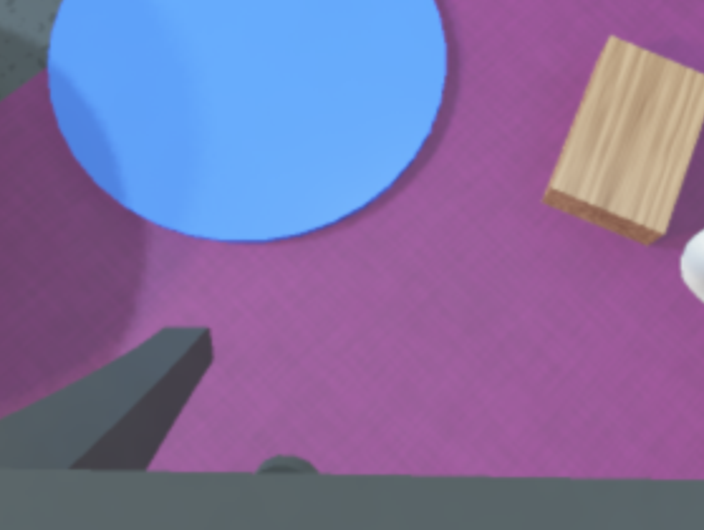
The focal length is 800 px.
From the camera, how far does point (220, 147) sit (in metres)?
0.222

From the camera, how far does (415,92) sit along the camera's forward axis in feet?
0.725

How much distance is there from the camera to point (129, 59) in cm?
22.9

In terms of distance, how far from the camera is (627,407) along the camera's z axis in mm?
205

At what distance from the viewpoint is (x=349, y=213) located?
0.217 meters

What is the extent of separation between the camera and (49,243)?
22.5cm

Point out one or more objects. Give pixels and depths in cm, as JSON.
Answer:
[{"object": "coaster", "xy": [248, 64], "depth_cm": 22.6}, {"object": "block", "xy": [629, 142], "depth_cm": 20.1}]

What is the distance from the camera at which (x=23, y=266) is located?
225mm

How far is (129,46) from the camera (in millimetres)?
229
